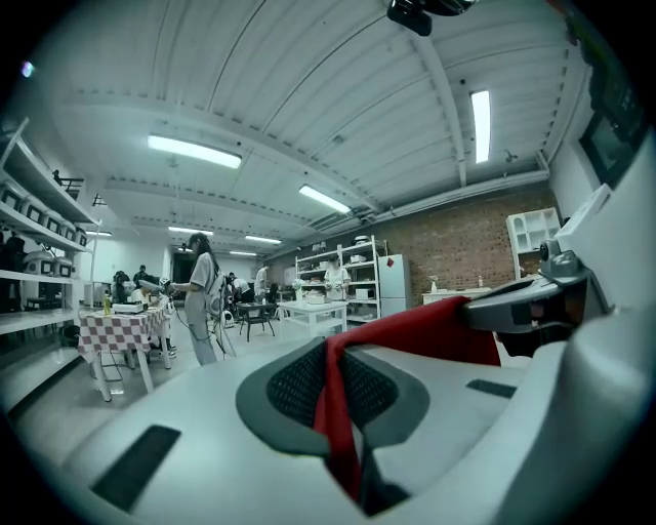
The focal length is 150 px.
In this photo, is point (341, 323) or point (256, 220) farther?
point (256, 220)

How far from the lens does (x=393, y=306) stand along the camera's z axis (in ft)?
9.61

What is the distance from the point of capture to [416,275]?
3.18m

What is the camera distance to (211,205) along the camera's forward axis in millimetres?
2968

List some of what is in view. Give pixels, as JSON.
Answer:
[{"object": "red fabric tablecloth", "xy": [431, 328]}]

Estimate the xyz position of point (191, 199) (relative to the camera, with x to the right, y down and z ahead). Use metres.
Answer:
(-2.712, -1.260, 2.427)

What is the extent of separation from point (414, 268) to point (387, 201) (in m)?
1.75

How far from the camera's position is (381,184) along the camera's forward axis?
287.6 centimetres

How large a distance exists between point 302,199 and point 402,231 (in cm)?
242.8

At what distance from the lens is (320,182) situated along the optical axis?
275.3 cm

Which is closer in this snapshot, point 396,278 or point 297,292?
point 297,292

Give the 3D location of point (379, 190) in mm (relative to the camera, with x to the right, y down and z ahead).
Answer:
(1167, -1560, 3106)

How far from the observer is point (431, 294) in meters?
2.50

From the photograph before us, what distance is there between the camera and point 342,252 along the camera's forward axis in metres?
4.01

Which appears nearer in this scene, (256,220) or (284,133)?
(284,133)

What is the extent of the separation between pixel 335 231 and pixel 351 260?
4.372ft

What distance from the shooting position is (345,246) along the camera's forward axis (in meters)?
4.55

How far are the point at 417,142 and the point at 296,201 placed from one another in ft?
8.72
